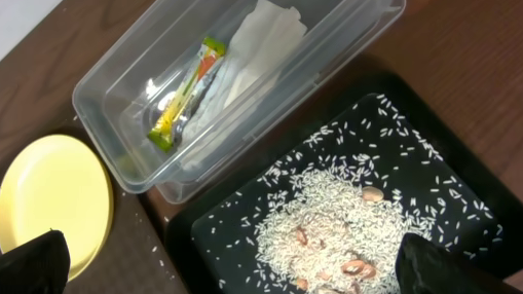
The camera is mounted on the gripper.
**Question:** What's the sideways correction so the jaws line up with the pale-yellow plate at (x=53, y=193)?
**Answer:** left by 23.2 cm

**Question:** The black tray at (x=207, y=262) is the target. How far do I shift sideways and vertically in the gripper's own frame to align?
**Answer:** left by 2.4 cm, then down by 19.6 cm

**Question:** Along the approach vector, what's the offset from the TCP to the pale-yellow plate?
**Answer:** approx. 29.5 cm

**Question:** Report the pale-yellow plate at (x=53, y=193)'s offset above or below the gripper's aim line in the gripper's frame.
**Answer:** down by 17.5 cm

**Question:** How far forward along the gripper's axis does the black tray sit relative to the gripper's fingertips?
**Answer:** approx. 19.7 cm

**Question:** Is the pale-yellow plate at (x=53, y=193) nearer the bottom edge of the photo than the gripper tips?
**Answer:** no

